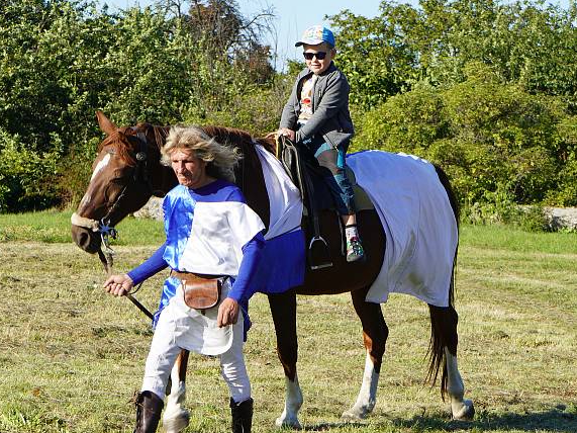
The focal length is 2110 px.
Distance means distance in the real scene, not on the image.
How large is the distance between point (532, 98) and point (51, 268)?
83.4ft

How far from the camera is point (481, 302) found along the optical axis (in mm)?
27939

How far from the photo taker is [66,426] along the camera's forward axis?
504 inches

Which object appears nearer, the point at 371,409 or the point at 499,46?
the point at 371,409

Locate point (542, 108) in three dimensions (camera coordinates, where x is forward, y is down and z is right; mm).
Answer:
(53232, -2708, 6382)

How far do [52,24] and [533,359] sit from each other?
43.6 meters

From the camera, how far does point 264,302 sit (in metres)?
26.2

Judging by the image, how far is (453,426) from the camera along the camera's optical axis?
14521mm

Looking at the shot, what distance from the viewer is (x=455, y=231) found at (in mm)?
16639

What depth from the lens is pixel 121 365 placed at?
59.3 feet

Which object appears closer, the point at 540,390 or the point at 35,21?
the point at 540,390

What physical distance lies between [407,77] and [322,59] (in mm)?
47894

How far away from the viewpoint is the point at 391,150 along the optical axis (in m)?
51.1

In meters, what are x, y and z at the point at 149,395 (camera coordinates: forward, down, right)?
(10.73, 0.91, -0.71)

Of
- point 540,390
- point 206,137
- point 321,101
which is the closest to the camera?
point 206,137

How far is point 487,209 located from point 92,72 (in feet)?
49.9

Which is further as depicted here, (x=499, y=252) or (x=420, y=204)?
(x=499, y=252)

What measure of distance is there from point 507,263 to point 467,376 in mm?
18050

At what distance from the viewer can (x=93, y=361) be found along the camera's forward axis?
1827 cm

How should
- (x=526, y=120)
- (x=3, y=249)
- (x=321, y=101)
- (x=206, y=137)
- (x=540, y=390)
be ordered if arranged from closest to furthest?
(x=206, y=137), (x=321, y=101), (x=540, y=390), (x=3, y=249), (x=526, y=120)

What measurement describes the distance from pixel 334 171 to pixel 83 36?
4788 cm

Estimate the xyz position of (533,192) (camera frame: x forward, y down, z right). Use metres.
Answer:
(52.72, -0.59, 6.10)

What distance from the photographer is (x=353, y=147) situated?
5434 centimetres
